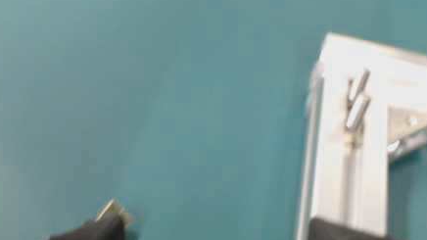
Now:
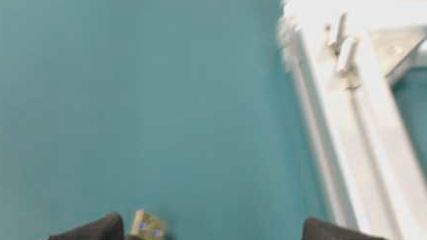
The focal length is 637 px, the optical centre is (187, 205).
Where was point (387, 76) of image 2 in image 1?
[391, 143]
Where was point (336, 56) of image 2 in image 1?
[348, 110]
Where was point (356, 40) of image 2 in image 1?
[368, 98]
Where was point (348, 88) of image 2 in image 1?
[349, 144]
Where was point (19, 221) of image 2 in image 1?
[4, 180]
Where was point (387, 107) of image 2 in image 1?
[378, 171]
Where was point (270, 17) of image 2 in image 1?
[309, 61]
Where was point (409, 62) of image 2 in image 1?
[425, 137]
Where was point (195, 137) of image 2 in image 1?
[194, 151]
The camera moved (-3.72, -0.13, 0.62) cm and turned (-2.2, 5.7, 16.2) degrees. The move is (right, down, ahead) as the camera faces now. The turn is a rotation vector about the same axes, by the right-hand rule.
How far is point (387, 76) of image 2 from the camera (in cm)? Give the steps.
Same point in image 1: (391, 143)
Lens distortion: small
With the camera's turn undone = (391, 143) rotated by (2.2, -5.7, -16.2) degrees = (297, 76)
Disparity in x = 297 - 387 = -90 px
Pixels from centre = 297 - 187 = 110 px
Depth = (focal length * move right - pixels from centre * move ahead) / disparity = (637 * (-3.72) - 110 * 0.62) / (-90) = (-2369.64 - 68.2) / (-90) = -2437.84 / (-90) = 27.1 cm
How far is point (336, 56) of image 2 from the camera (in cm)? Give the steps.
Same point in image 1: (348, 110)
Lens distortion: small
With the camera's turn undone = (348, 110) rotated by (2.2, -5.7, -16.2) degrees = (248, 55)
Disparity in x = 248 - 336 = -88 px
Pixels from centre = 248 - 187 = 61 px
Depth = (focal length * move right - pixels from centre * move ahead) / disparity = (637 * (-3.72) - 61 * 0.62) / (-88) = (-2369.64 - 37.82) / (-88) = -2407.46 / (-88) = 27.4 cm
